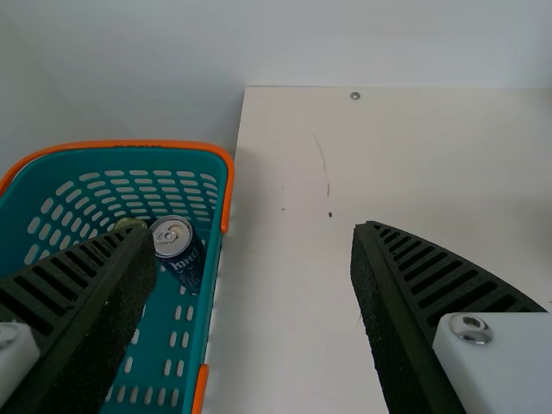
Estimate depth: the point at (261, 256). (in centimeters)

39 cm

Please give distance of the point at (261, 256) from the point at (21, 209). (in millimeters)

285 mm

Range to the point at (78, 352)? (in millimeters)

69 mm

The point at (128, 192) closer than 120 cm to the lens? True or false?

true

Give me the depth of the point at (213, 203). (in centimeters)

50 cm

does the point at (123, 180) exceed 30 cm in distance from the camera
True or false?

true

